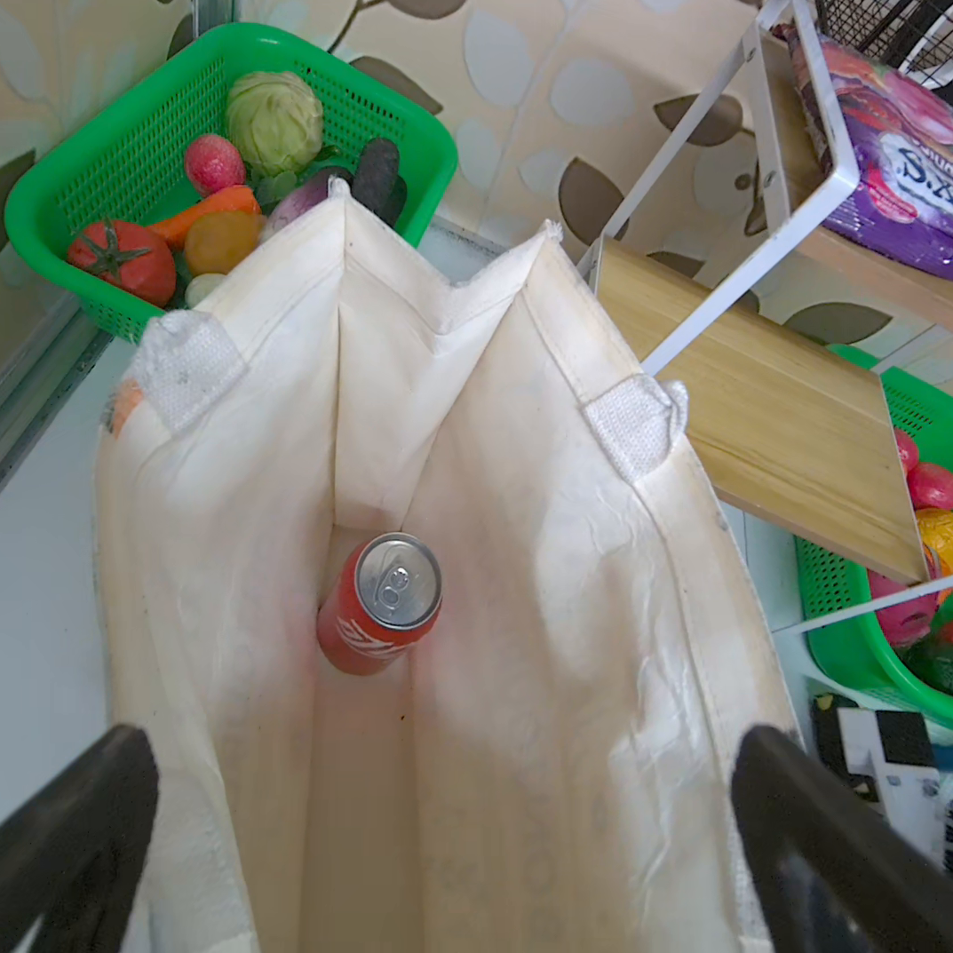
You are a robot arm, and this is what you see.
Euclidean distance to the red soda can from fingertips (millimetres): 254
